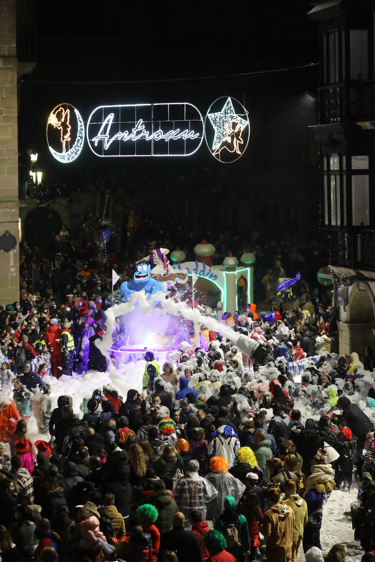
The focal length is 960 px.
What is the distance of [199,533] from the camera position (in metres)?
10.1

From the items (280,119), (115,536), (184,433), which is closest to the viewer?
(115,536)

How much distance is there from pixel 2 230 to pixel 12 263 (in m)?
1.00

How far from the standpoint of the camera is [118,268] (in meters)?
29.5

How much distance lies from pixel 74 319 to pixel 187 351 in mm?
3759

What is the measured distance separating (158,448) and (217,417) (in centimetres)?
184

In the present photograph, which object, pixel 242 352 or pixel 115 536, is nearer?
pixel 115 536

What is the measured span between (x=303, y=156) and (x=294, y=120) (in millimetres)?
1756

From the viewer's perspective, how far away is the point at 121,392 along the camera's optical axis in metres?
19.3

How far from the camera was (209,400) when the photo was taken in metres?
15.0

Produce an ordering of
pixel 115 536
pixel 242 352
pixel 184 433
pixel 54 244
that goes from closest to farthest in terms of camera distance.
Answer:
pixel 115 536, pixel 184 433, pixel 242 352, pixel 54 244

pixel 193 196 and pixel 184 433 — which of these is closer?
pixel 184 433

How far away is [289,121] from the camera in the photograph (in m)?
37.2

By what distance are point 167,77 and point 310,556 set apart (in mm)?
30128

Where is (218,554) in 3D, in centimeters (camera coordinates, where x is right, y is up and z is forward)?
(31, -269, 942)

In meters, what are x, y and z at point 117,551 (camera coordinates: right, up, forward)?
(-0.70, -2.73, 9.67)

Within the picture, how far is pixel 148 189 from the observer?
35031 mm

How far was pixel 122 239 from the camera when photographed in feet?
112

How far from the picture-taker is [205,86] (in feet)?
123

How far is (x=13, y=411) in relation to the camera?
14.5 m

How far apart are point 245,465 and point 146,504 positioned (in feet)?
6.93

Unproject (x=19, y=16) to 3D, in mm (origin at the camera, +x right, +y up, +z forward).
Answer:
(-5120, 8063, 29188)

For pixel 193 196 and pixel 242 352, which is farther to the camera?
pixel 193 196
